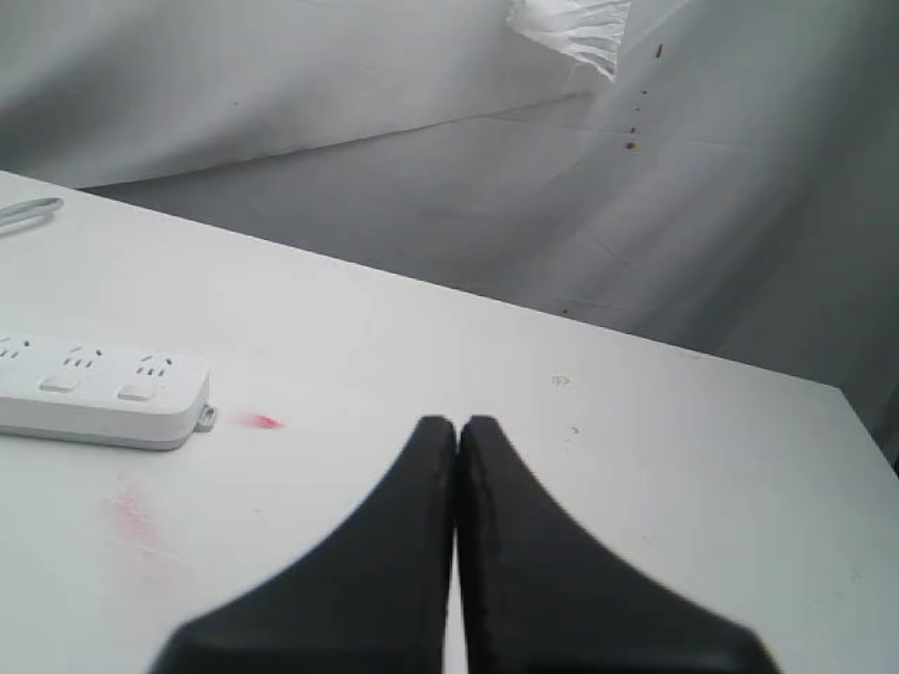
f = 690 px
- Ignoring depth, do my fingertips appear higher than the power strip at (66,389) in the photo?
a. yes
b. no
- b
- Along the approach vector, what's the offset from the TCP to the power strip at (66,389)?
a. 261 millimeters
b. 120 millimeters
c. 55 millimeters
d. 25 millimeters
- a
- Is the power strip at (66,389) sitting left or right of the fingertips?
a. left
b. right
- a
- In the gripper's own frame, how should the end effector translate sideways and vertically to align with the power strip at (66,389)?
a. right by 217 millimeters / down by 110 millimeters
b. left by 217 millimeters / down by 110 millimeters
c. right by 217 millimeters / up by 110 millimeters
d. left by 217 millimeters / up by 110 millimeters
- b
